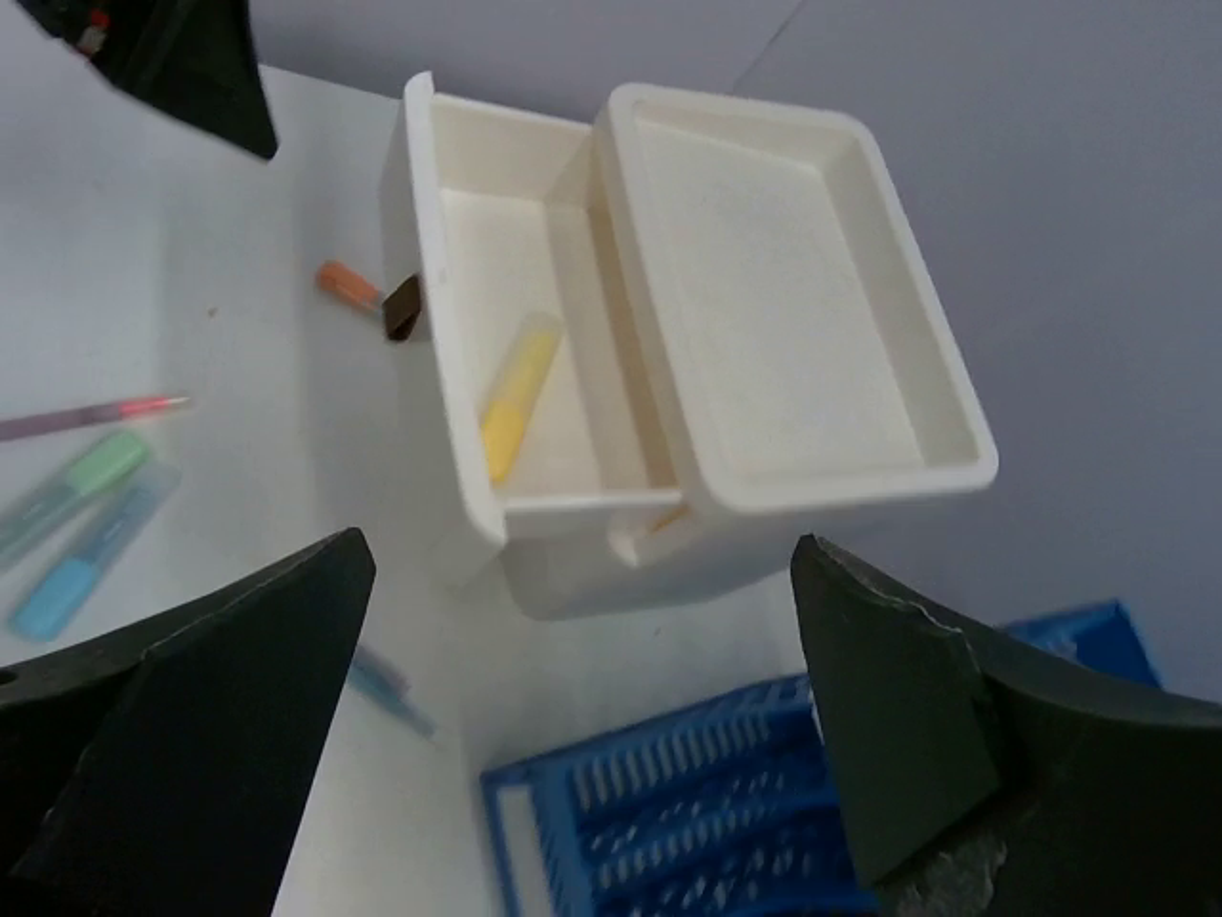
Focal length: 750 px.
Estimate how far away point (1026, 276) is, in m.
0.531
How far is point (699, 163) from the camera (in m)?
0.463
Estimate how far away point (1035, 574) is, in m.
0.522
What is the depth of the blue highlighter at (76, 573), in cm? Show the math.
Physical size ≈ 12.0 cm
Edge pixels: (26, 636), (165, 466)
Apparent size = √((165 − 26)² + (636 − 466)²) = 220 px
Distance from the camera = focal length × physical size / apparent size = 750 × 12.0 / 220 = 40.9 cm
